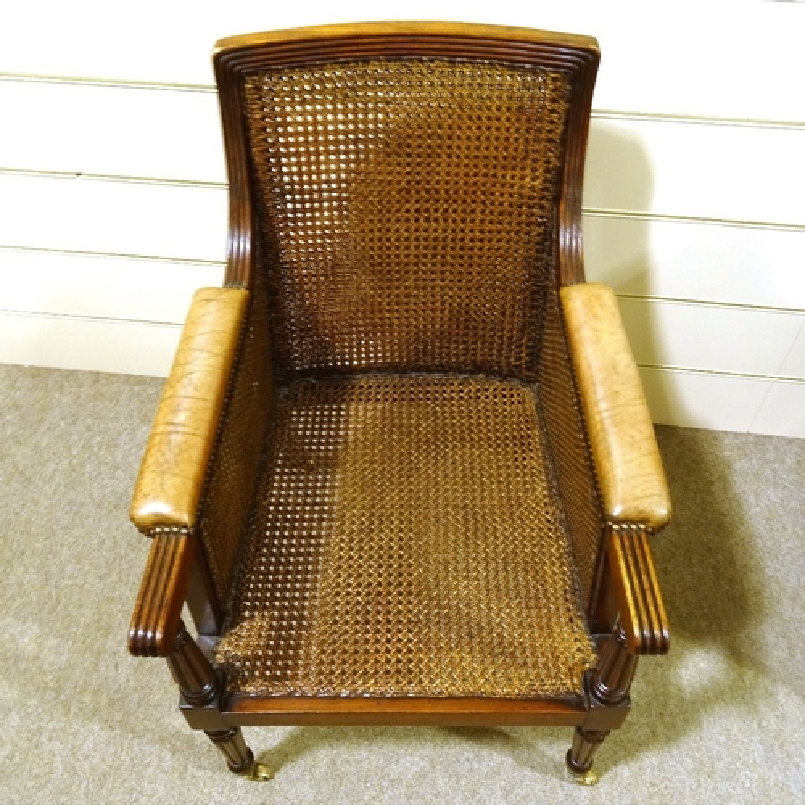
(1) If I'm looking through this camera, how far away is the caned backrest, in meters? Just the number.
Solution: 1.67
(2) Need depth of the mahogany armchair frame from the camera. Measure in meters. Just the number.
Solution: 1.46
(3) need distance the carved wooden arm support at (181, 462) to the mahogany armchair frame at (200, 435)
Measure in meters. Just the number.
Solution: 0.05
